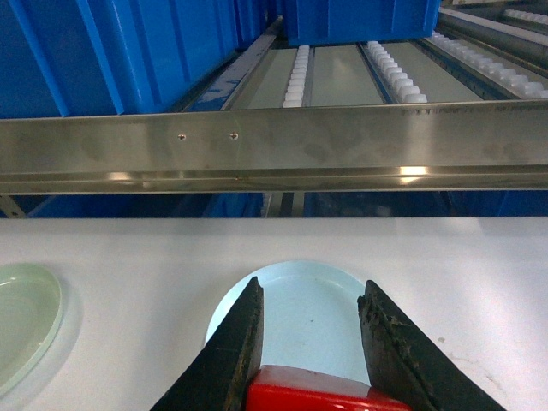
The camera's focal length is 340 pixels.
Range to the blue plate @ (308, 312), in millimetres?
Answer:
375 mm
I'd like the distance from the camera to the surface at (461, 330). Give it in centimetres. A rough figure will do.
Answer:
35 cm
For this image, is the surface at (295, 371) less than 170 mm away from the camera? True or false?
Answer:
True
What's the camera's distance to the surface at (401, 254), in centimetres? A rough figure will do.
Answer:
43 cm
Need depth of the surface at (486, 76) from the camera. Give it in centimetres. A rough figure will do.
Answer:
52 cm
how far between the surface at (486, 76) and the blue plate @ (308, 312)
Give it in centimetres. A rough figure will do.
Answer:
46 cm
